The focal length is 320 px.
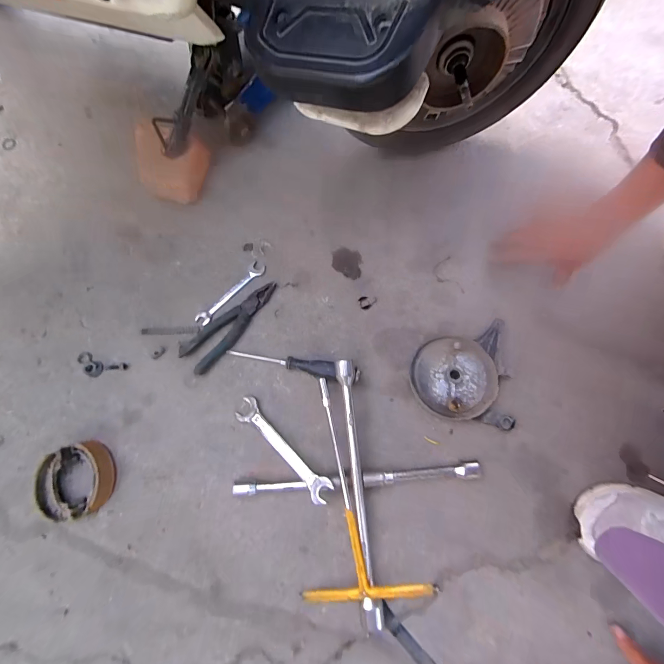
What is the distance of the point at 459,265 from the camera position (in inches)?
21.96

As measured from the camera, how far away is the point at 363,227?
58.5cm

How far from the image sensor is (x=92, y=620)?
0.44m

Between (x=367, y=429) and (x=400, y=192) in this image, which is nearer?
(x=367, y=429)

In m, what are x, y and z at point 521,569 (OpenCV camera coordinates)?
(0.258, 0.324, 0.440)

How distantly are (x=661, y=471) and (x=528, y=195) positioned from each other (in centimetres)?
46.9

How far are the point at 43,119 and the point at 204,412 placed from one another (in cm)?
67.2

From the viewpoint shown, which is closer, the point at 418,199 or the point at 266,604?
the point at 266,604

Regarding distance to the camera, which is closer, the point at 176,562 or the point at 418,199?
the point at 176,562

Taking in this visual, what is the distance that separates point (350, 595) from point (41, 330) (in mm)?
631

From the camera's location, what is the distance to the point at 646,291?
53.0 cm

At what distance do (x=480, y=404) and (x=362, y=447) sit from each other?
190 mm

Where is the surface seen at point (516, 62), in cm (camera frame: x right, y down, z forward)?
(26.1, -38.0, 45.5)

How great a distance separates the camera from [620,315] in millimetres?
529

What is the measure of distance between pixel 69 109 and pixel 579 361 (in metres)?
1.05

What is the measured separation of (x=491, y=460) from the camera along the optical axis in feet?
1.57

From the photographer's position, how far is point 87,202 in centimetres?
59.9

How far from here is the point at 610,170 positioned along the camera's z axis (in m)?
0.56

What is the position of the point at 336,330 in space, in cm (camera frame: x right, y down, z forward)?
(0.8, -0.3, 53.7)

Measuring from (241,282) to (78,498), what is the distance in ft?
1.31

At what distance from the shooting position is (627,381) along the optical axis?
0.50m
